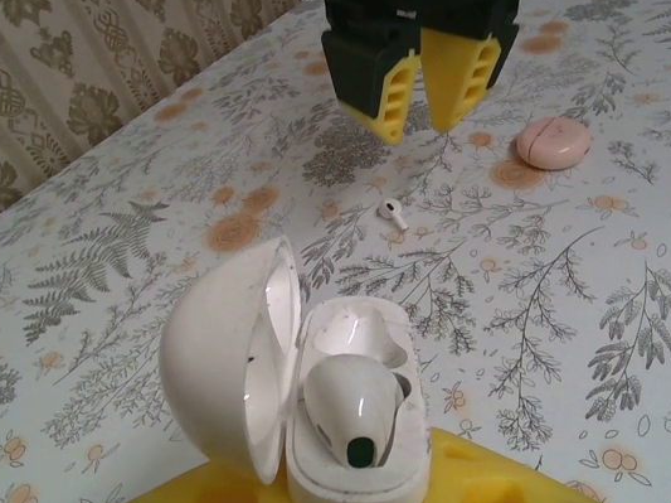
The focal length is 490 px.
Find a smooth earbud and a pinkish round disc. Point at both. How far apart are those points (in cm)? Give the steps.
Smooth earbud: pixel (355, 396), depth ~ 6.5 cm
Pinkish round disc: pixel (553, 144), depth ~ 34.7 cm
Gap in the image plane ~ 18.3 cm
Depth gap = 34.7 - 6.5 = 28.2 cm
Distance = sqrt(gap in the image plane**2 + depth gap**2) = sqrt(18.3**2 + 28.2**2) = 33.6 cm
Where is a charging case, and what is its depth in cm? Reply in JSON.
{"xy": [239, 353], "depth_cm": 6.1}
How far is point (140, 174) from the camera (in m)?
0.480
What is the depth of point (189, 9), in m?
0.620
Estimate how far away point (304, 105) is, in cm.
50.9
